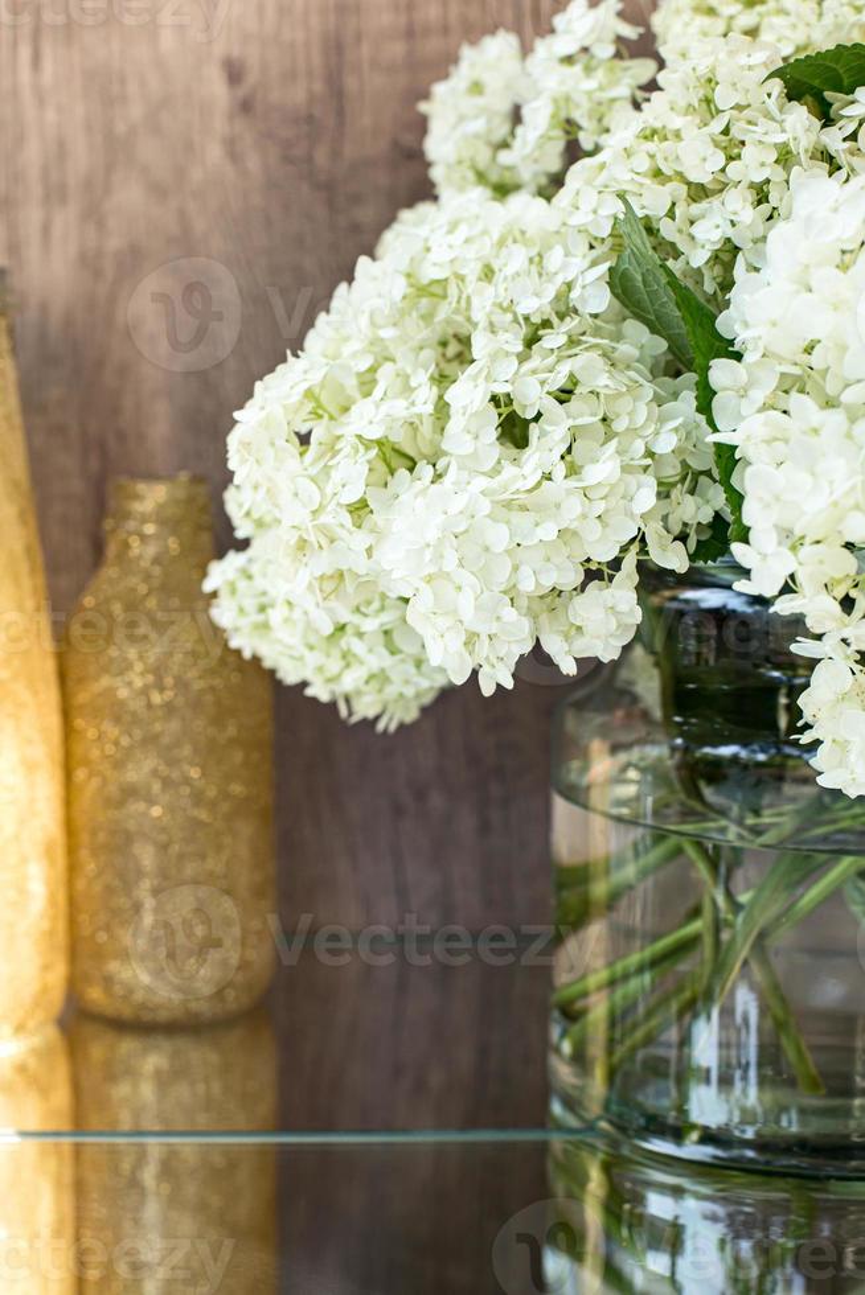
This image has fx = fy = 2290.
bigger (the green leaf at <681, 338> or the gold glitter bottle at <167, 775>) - the gold glitter bottle
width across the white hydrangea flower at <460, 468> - 15.3 cm
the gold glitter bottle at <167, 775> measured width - 7.7 cm
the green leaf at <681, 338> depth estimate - 68.6 cm
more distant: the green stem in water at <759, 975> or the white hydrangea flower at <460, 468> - the green stem in water
